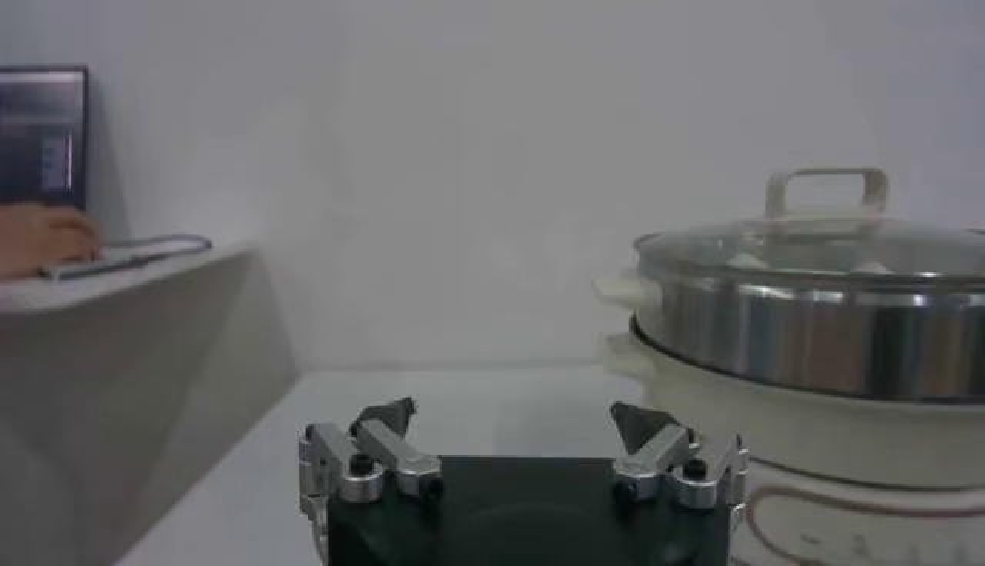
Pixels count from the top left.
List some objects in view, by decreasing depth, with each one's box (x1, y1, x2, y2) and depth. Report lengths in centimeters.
- black computer monitor: [0, 66, 88, 209], 70.5 cm
- white electric steamer pot: [596, 168, 985, 564], 29.9 cm

